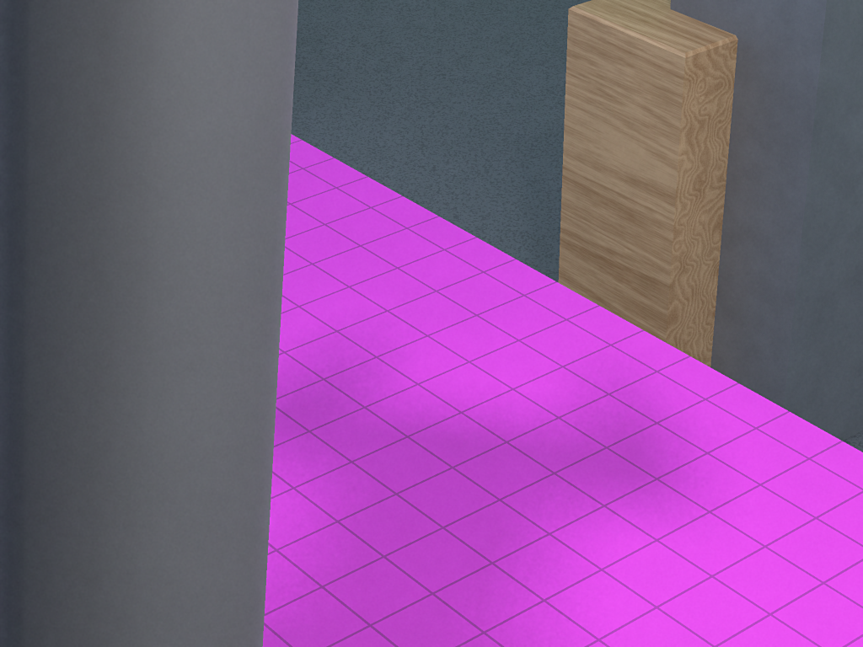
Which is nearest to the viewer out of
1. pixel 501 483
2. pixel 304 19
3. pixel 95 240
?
pixel 95 240

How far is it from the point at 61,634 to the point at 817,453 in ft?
2.024

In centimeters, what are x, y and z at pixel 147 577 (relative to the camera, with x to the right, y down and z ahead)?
(-5.9, 5.3, 41.2)

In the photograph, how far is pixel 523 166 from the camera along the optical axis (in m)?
3.381

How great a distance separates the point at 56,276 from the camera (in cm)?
39.3

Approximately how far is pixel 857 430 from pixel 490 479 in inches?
70.53

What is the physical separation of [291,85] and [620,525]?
1.809 ft

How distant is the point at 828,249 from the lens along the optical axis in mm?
2446

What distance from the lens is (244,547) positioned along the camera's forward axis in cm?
42.5

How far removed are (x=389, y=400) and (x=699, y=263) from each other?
153.2cm

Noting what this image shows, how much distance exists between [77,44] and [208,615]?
126 mm

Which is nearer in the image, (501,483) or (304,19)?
(501,483)

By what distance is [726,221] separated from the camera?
8.177 feet

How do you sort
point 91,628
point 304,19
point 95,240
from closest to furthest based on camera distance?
point 95,240 → point 91,628 → point 304,19

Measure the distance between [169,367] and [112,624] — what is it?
0.193ft

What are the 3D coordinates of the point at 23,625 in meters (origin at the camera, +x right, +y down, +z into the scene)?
(-0.087, 0.065, 0.423)

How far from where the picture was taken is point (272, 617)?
864 millimetres

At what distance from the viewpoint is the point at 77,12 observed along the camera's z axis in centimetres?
37.3

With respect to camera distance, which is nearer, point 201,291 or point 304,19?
point 201,291

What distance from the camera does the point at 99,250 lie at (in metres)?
0.388

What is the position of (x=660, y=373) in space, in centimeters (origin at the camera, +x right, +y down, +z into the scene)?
(12.0, 2.6, 103.9)

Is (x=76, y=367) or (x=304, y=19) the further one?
(x=304, y=19)

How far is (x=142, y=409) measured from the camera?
1.309ft
